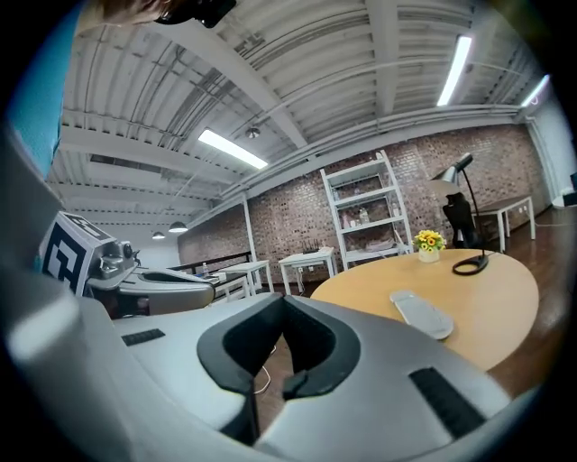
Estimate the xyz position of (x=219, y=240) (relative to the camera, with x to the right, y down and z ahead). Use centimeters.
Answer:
(-212.4, 51.3, 419.8)

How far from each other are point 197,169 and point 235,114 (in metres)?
1.305

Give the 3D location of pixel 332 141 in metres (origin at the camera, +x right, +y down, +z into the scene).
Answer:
(0.877, -1.532, 2.190)

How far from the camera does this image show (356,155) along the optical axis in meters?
2.346

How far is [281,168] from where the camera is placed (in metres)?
2.799

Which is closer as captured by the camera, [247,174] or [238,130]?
[238,130]

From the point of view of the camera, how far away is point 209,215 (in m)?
4.485

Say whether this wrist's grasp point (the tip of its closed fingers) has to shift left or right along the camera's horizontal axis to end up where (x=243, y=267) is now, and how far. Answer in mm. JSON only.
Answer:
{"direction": "left", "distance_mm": 716}

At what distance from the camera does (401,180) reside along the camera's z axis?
196.2 centimetres

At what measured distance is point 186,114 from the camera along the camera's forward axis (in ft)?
4.305

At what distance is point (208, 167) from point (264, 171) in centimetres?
122.6

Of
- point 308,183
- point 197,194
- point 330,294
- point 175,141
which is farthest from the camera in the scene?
point 197,194

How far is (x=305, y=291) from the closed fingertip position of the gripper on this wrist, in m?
2.710

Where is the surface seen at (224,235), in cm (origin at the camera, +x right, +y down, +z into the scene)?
(-186.6, 32.2, 406.7)

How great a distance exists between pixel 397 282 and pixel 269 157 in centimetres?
315.4

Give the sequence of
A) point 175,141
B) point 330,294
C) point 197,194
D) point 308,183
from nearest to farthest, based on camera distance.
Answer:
point 330,294
point 175,141
point 308,183
point 197,194

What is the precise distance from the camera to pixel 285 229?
3095 millimetres

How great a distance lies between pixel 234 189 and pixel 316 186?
2.048m

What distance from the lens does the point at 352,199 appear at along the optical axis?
5.994 feet

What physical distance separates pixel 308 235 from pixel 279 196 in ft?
3.716

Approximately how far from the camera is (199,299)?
0.417 feet

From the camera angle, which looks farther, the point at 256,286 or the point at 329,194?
the point at 256,286

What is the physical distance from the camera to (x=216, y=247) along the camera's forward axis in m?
4.272

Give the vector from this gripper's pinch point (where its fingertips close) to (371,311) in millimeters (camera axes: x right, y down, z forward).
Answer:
(310, 249, 270)

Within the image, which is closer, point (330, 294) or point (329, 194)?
point (330, 294)

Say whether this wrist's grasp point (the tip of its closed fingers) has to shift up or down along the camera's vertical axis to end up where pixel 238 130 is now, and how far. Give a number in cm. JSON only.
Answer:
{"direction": "up", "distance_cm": 158.2}

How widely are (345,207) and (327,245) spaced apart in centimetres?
83.9
